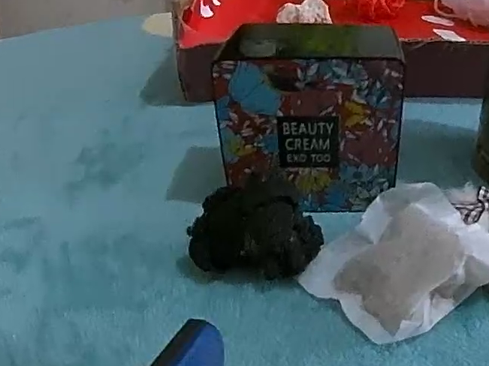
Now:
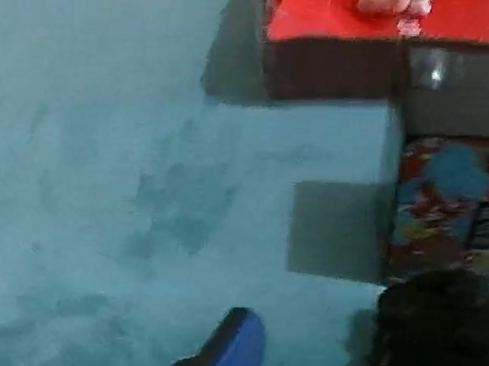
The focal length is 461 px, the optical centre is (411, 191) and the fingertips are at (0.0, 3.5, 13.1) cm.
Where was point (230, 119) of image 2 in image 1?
[154, 114]
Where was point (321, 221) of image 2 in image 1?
[199, 169]
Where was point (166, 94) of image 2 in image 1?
[113, 102]
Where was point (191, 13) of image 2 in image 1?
[145, 50]
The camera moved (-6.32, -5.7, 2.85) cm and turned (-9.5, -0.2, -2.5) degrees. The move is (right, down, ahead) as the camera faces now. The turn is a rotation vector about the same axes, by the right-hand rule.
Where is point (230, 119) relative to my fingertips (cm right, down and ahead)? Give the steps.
Match in image 1: (154, 114)
Lens distortion: too large to triangulate
Estimated depth ≈ 19.9 cm
Right of the camera ≈ -8.3 cm
Down from the camera ≈ -3.3 cm
From the fingertips = (right, down, depth) - fingertips = (-8.3, -3.3, 19.9) - (0.0, 3.5, 13.1) = (-8.3, -6.8, 6.8) cm
Between the fingers? no
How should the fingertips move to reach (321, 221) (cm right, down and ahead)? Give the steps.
Match in image 1: (199, 169)
Lens distortion: noticeable, but triangulation still works here
Corrected for the turn = (199, 169) rotated by (9.5, 0.2, 2.5) degrees = (199, 82)
Shift in y = 82 - 221 = -139 px
Pixels from centre = 82 - 191 = -109 px
Depth = (focal length · move down - pixels from centre · move ahead) / shift = (461 · (-5.7) - (-109) · 2.85) / (-139) = (-2627.7 - (-310.65)) / (-139) = -2317.05 / (-139) = 16.7 cm
Right of the camera = (x - centre x) · depth / focal length = (321 - 411) · 16.7 / 461 = -3.3 cm
Down from the camera = (y - centre y) · depth / focal length = (221 - 191) · 16.7 / 461 = 1.1 cm
From the fingertips = (right, down, depth) - fingertips = (-3.3, 1.1, 16.7) - (0.0, 3.5, 13.1) = (-3.3, -2.4, 3.6) cm
Between the fingers? no
